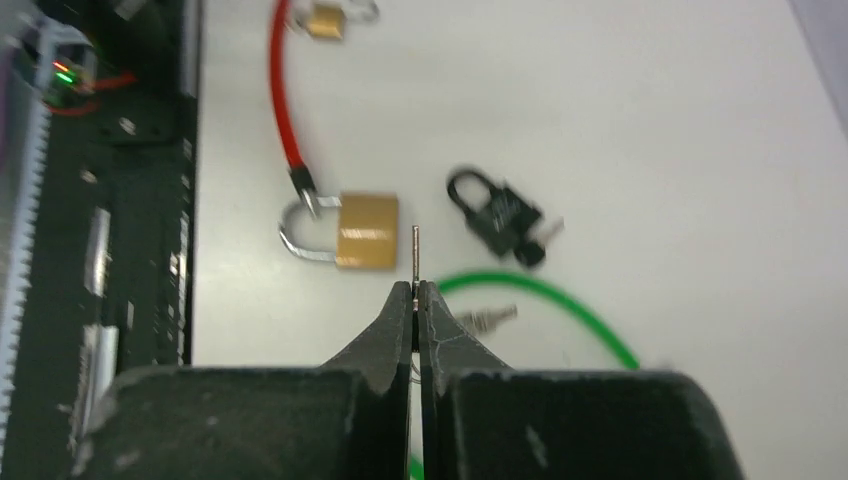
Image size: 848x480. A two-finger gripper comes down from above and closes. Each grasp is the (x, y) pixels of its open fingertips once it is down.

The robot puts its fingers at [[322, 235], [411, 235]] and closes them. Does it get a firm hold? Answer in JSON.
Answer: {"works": true}

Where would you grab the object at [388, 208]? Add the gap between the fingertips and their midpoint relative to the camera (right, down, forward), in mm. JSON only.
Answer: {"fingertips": [[327, 231], [407, 235]], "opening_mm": 70, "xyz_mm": [-47, -7, 378]}

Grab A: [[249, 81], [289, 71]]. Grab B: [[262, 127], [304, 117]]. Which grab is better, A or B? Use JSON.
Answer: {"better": "B", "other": "off_balance"}

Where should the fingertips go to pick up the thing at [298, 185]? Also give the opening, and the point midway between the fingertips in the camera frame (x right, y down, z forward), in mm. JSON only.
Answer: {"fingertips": [[269, 145], [306, 136]], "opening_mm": 34, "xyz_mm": [-122, -92, 392]}

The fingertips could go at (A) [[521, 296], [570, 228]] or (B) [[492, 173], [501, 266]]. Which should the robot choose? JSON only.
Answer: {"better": "B", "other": "slips"}

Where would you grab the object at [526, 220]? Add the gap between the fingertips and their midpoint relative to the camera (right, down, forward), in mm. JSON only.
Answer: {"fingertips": [[471, 256], [520, 189]], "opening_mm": 84, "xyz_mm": [68, -18, 395]}

